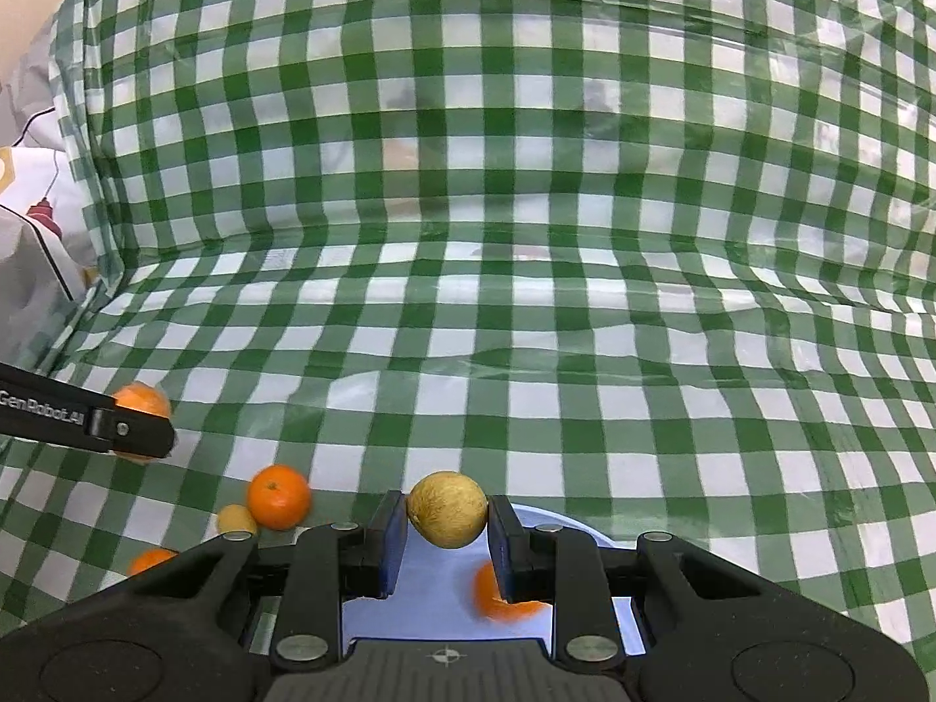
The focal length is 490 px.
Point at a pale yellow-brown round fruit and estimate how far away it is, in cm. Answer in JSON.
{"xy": [446, 505], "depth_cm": 13.4}
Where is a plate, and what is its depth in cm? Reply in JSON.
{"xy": [428, 606], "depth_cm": 23.1}
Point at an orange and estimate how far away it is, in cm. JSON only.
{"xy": [279, 493], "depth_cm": 26.1}
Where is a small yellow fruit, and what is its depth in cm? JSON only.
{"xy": [234, 517], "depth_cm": 25.9}
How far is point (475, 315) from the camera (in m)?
0.385
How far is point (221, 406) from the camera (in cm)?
33.0
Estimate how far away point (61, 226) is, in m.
0.375
